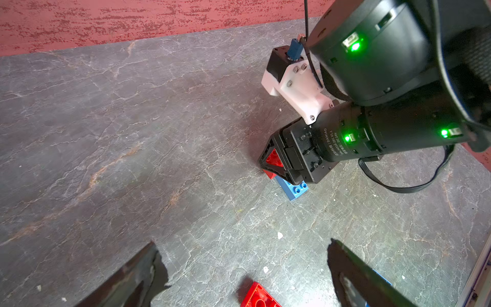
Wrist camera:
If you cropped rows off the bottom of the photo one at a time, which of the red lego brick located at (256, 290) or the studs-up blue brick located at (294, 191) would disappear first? the red lego brick
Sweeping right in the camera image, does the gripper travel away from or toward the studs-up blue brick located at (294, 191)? toward
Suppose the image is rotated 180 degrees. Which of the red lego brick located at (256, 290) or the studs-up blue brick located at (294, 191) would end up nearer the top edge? the red lego brick
